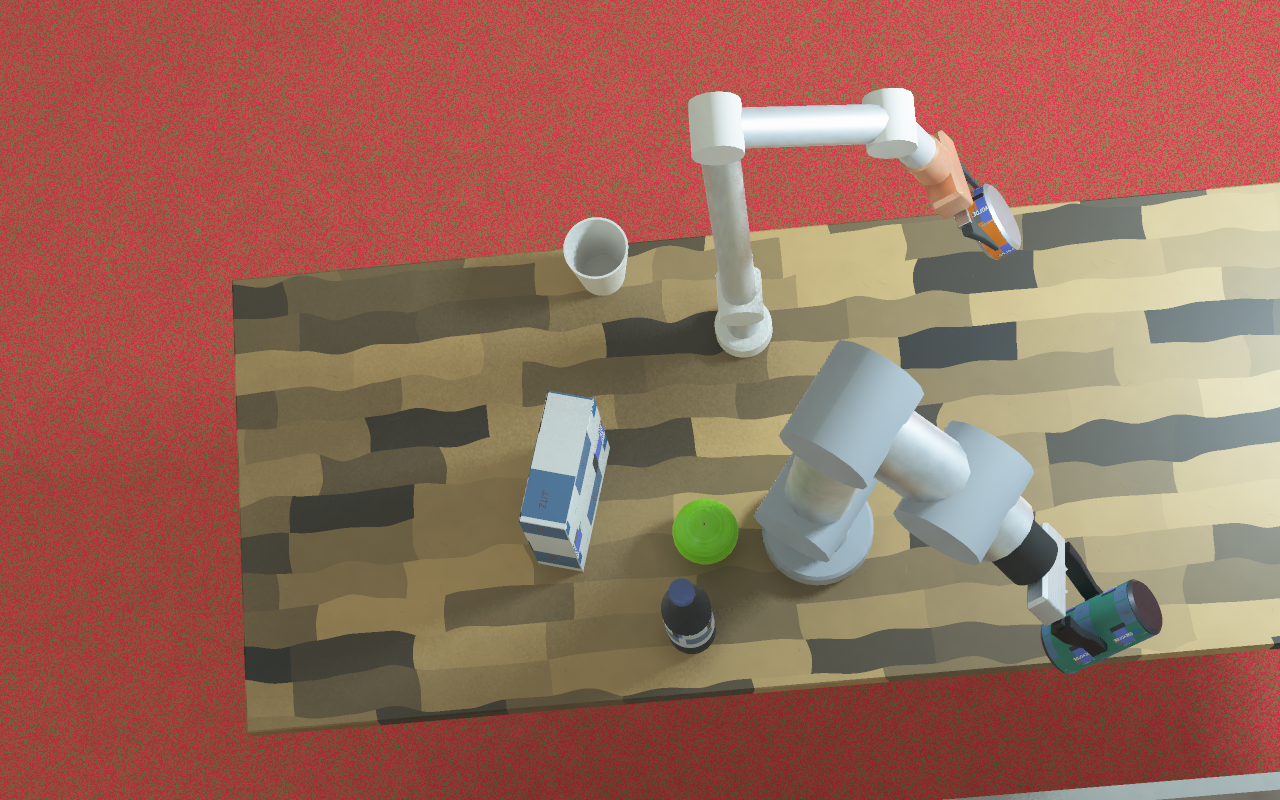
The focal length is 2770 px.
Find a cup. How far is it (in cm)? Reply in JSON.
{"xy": [597, 254], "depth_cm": 358.2}
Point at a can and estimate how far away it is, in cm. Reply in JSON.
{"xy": [1108, 621], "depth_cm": 302.2}
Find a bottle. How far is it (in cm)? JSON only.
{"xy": [688, 617], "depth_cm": 327.7}
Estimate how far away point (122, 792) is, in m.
4.145
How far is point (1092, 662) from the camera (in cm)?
306.0
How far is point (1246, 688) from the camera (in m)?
4.068
